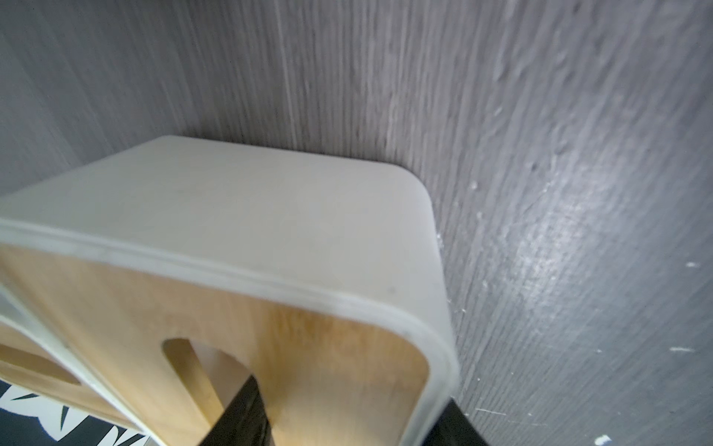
- Could you tell me how far apart point (579,68) and point (448,109) really are? Give it in centimeters. Format: JSON
- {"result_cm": 3.1}
- Tell me the distance from the camera to point (536,327). Give it in centimeters. Format: JSON
- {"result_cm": 11.0}
- camera to point (420,78) distance pls
Give it in centimeters. Format: JSON
- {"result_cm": 7.2}
- What's the range from the camera to point (520,242)? Give it in centimeters. Format: JSON
- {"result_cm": 9.1}
- what depth is point (579,68) at
Give it in centimeters. Format: JSON
- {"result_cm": 6.2}
- In this image, is point (516,25) over 9 cm away from the camera? Format: JSON
- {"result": false}
- Please report the distance between the lens and point (448,109). Give it in centimeters. Format: JSON
- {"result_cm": 7.4}
